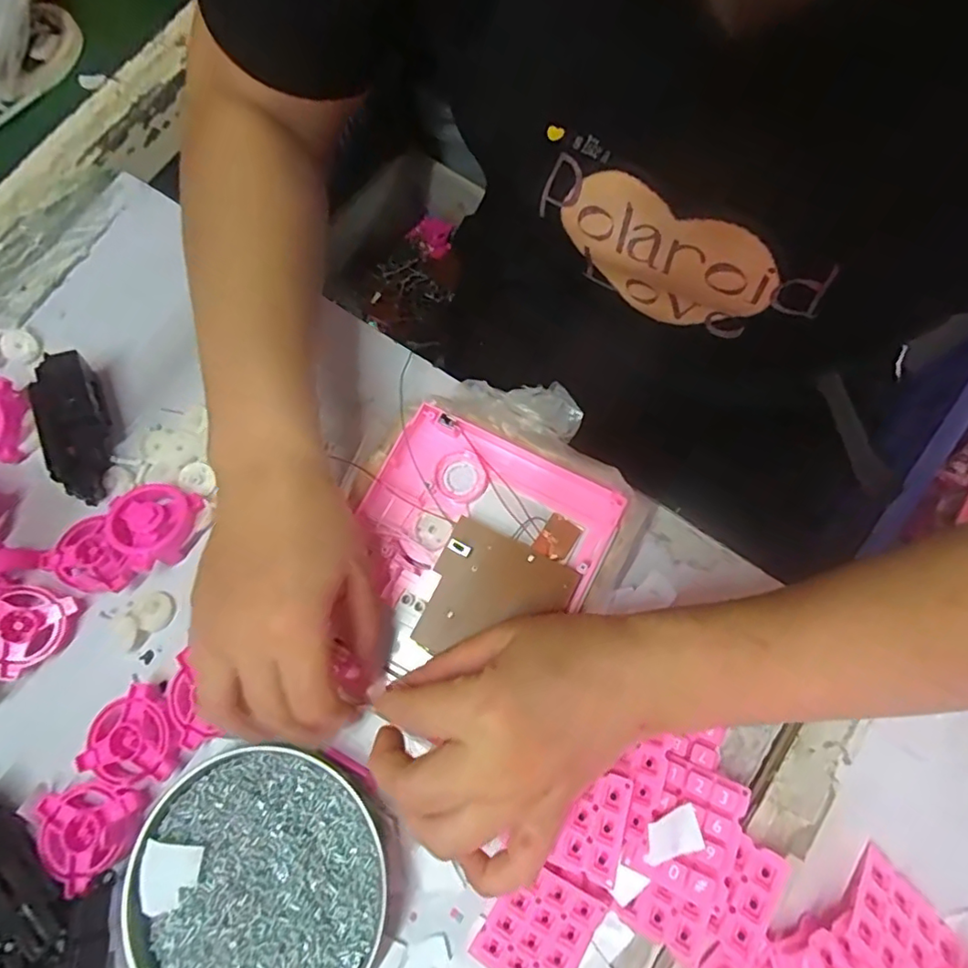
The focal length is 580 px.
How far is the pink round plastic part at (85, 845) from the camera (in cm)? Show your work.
Edge pixels: (83, 781), (83, 893)
True span ≈ 6.2 cm
Span in the image = 893 − 781 = 112 px
Depth = focal length × true span / span in the image = 580 × 6.2 / 112 = 32.1 cm
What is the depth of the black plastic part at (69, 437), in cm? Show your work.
Edge pixels: (56, 353), (95, 505)
True span ≈ 10.2 cm
Span in the image = √((95 − 56)² + (505 − 353)²) = 157 px
Depth = focal length × true span / span in the image = 580 × 10.2 / 157 = 37.7 cm
